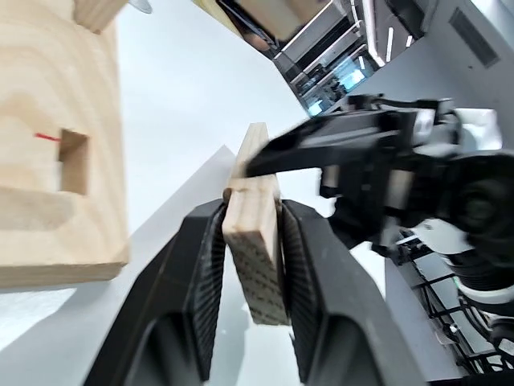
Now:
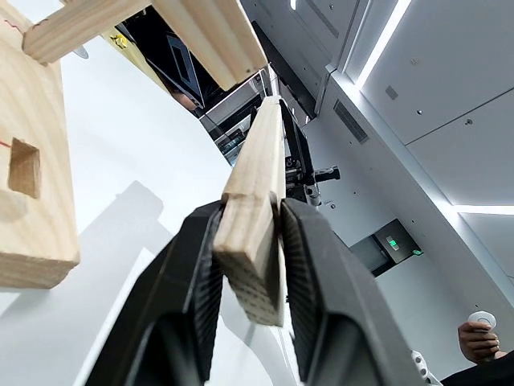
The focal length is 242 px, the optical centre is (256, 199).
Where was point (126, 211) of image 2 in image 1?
[189, 186]
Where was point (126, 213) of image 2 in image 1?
[189, 188]
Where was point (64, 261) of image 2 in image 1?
[113, 263]
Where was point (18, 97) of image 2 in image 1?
[64, 79]
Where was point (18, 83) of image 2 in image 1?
[65, 61]
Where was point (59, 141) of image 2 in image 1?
[110, 123]
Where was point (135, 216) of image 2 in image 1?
[198, 191]
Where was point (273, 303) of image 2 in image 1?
on the gripper
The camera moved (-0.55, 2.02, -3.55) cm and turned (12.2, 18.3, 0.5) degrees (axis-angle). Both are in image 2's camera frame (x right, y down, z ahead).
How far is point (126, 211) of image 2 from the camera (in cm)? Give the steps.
In image 1: (189, 186)
Lens distortion: small
Without the rotation = (189, 186) rotated by (-12.2, -18.3, -0.5) degrees = (92, 242)
Parallax in x = 92 - 126 = -34 px
Pixels from centre = 92 - 256 = -164 px
Depth = (focal length × move right - pixels from centre × move ahead) / parallax = (242 × (-0.55) - (-164) × (-3.55)) / (-34) = (-133.1 - 582.2) / (-34) = -715.3 / (-34) = 21.0 cm
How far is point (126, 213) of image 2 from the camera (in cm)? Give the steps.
In image 1: (189, 188)
Lens distortion: small
Without the rotation = (189, 188) rotated by (-12.2, -18.3, -0.5) degrees = (92, 244)
Parallax in x = 92 - 126 = -34 px
Pixels from centre = 92 - 256 = -164 px
Depth = (focal length × move right - pixels from centre × move ahead) / parallax = (242 × (-0.55) - (-164) × (-3.55)) / (-34) = (-133.1 - 582.2) / (-34) = -715.3 / (-34) = 21.0 cm
